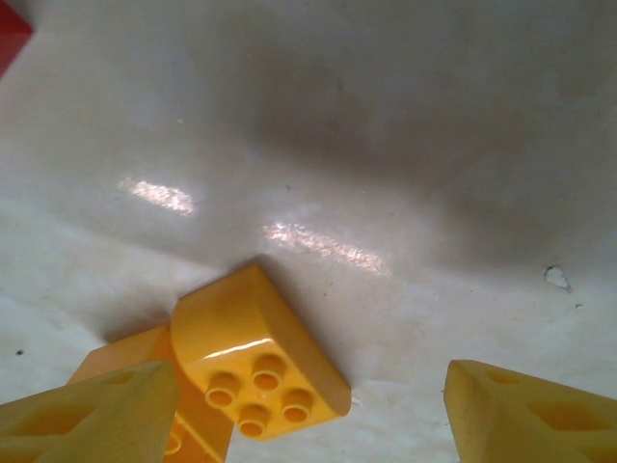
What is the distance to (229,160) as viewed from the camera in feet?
0.33

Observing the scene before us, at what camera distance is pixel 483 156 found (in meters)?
0.10

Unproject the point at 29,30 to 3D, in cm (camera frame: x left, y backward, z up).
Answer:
(6.4, -8.6, 4.7)

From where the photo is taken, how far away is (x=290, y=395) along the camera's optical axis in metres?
0.11

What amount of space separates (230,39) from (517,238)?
0.09m

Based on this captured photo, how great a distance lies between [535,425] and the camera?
0.06 metres

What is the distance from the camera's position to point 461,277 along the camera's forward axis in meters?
0.11

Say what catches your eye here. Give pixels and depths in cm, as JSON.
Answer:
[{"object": "loose orange brick", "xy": [258, 360], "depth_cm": 10.8}]

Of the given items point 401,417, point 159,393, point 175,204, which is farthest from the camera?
point 401,417

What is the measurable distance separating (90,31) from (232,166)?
4.4cm

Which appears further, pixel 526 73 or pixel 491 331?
pixel 491 331

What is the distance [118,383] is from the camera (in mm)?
79

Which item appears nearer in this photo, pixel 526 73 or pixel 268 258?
pixel 526 73

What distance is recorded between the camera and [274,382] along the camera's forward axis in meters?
0.11

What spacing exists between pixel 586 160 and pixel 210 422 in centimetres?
13.4

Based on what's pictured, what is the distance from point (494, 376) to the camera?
80mm

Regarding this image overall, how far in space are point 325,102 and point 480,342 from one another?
0.09 metres

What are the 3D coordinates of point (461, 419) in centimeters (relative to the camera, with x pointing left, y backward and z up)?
(-3.4, -8.5, -4.1)
